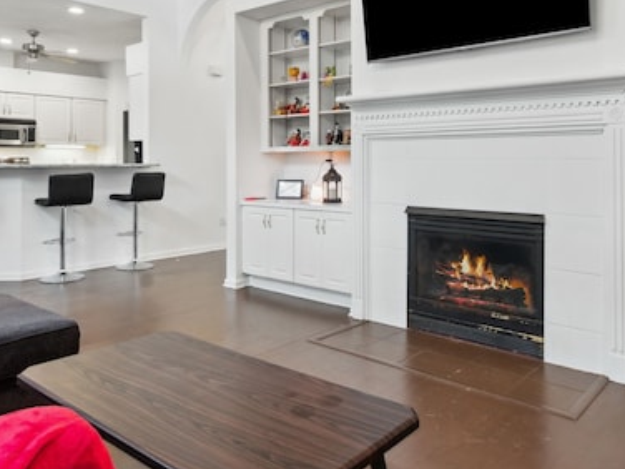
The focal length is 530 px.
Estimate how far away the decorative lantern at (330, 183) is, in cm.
489.8
